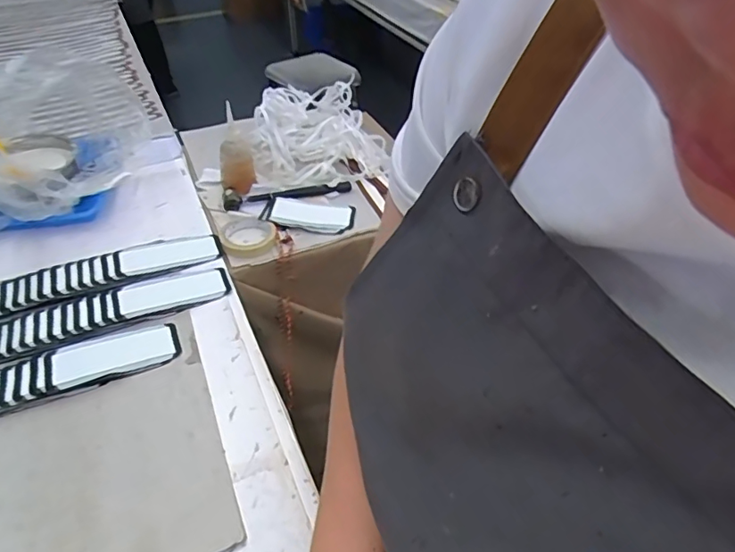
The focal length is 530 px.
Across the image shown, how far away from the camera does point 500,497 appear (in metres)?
0.22

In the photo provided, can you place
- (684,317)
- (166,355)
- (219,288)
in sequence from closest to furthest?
(684,317), (166,355), (219,288)

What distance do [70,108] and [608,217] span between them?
3.703 feet

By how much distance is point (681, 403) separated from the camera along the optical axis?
0.512ft

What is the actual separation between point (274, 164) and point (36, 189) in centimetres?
41.2

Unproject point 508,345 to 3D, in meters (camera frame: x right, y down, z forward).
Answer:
(0.058, 0.028, 0.218)

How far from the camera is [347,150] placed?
1092mm

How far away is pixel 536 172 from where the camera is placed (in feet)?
0.70

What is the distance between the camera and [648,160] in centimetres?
17.0

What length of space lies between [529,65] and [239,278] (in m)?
0.72

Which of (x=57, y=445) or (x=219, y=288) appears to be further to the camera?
(x=219, y=288)

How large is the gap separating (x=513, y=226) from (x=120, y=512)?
0.55 m

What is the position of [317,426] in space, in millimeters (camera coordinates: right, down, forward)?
(-105, 319, 1132)

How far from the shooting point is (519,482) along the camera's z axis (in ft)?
0.71

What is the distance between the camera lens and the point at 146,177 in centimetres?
104.1

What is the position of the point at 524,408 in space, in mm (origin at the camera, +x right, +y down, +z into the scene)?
(62, 53, 212)

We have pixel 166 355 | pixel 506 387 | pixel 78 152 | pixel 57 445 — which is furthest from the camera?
pixel 78 152

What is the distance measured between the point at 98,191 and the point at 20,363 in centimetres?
32.3

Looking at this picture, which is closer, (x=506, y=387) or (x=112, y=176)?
(x=506, y=387)

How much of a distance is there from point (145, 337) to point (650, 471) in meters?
0.69

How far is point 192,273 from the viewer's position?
0.84 m

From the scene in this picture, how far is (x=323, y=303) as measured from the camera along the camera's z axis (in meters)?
0.98

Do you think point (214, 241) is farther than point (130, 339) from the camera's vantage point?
Yes
